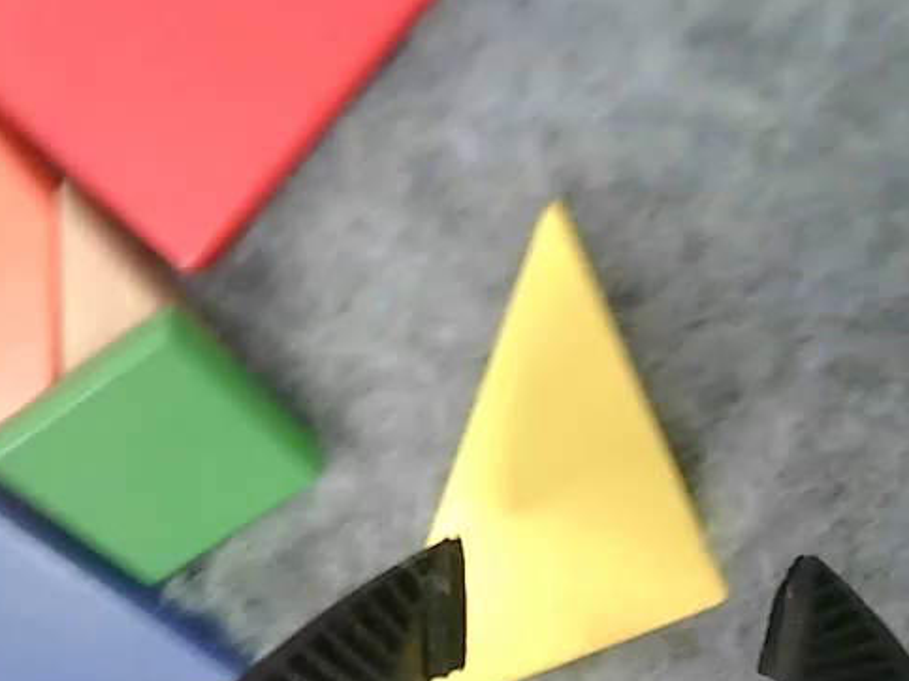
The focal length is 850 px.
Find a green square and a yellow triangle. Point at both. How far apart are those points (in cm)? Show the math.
Green square: pixel (160, 446), depth ~ 13.3 cm
Yellow triangle: pixel (565, 499), depth ~ 14.5 cm
Difference across the image ~ 6.5 cm
Depth difference = 14.5 - 13.3 = 1.2 cm
Distance = sqrt(difference across the image**2 + depth difference**2) = sqrt(6.5**2 + 1.2**2) = 6.6 cm
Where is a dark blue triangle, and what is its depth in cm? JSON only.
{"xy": [59, 625], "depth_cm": 14.5}
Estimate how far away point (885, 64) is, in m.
0.124
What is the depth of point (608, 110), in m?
0.127
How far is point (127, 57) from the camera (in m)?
0.123
